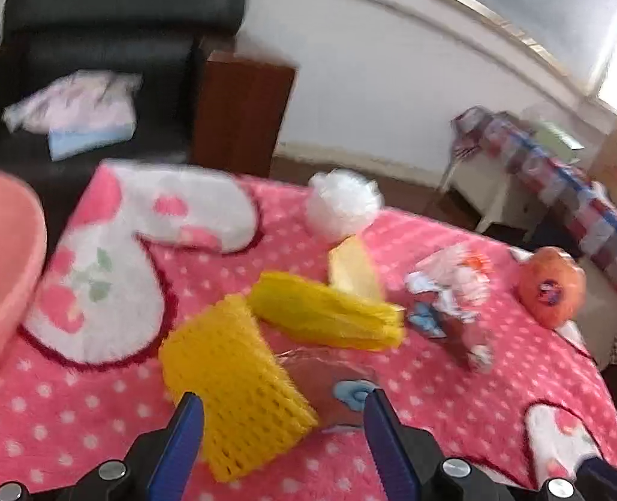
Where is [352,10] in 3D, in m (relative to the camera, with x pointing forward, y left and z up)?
(1.261, -0.189, 0.978)

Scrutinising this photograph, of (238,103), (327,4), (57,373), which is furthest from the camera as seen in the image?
(327,4)

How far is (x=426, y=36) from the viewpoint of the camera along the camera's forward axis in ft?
4.560

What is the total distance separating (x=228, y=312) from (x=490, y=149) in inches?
69.43

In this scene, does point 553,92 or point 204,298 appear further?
point 553,92

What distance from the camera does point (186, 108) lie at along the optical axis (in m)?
0.816

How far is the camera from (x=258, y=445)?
5.72 inches

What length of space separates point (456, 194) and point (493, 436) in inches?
74.65

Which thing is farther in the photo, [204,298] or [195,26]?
[195,26]

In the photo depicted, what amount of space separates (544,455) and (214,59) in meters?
0.750

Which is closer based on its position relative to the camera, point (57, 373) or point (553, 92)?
point (57, 373)

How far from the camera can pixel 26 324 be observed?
0.527ft

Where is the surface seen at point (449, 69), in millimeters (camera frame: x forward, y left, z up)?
(1522, -667, 880)

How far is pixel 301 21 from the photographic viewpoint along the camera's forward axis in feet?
4.125

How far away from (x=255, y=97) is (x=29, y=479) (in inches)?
28.30

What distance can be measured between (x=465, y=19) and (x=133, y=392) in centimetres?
179.7

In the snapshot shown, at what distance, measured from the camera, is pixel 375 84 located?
1.513 metres

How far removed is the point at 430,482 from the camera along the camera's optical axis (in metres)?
0.069

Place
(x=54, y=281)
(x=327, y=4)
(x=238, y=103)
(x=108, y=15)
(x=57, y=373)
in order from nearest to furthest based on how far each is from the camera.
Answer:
(x=57, y=373) → (x=54, y=281) → (x=238, y=103) → (x=108, y=15) → (x=327, y=4)

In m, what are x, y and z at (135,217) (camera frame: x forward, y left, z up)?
(0.270, 0.135, 0.030)

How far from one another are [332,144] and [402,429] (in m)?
1.684

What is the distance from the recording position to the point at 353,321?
0.217m

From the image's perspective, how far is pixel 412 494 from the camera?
66mm
